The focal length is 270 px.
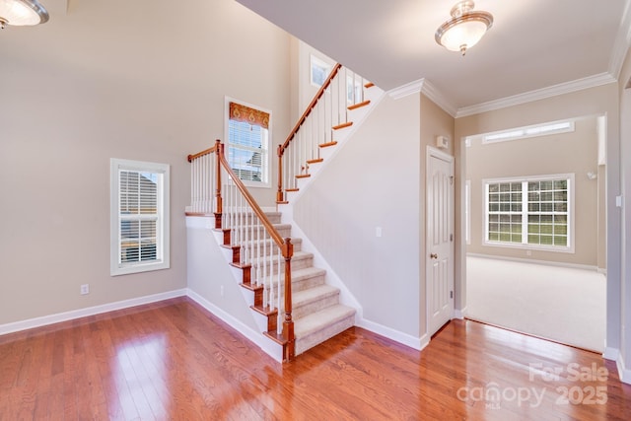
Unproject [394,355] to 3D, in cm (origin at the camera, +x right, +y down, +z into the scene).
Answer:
(79, 144, 269)

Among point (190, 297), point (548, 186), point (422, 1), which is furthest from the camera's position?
point (548, 186)

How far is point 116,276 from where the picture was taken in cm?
379

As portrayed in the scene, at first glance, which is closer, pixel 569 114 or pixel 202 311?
pixel 569 114

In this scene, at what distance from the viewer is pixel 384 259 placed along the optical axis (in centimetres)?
312

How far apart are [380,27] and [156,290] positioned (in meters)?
4.42

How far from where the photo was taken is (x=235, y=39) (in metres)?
5.02

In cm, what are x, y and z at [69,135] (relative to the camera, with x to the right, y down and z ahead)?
(-311, -95, 344)

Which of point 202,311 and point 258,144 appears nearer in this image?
point 202,311

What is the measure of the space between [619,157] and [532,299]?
8.70ft

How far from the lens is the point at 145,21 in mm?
4004

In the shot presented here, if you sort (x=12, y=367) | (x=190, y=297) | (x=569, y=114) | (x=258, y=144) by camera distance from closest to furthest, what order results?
(x=12, y=367) → (x=569, y=114) → (x=190, y=297) → (x=258, y=144)

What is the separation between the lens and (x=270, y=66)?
559 cm

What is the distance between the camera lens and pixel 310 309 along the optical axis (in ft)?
10.4

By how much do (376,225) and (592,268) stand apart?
256 inches

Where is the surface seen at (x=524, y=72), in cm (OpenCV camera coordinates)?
(197, -130, 257)

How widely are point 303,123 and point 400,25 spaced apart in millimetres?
2613

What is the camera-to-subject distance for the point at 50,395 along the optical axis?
2064 mm

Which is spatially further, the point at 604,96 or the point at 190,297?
the point at 190,297

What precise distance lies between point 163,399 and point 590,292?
252 inches

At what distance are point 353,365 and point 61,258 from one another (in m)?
3.73

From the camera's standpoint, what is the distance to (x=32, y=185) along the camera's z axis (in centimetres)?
321

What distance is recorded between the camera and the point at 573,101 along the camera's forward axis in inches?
112
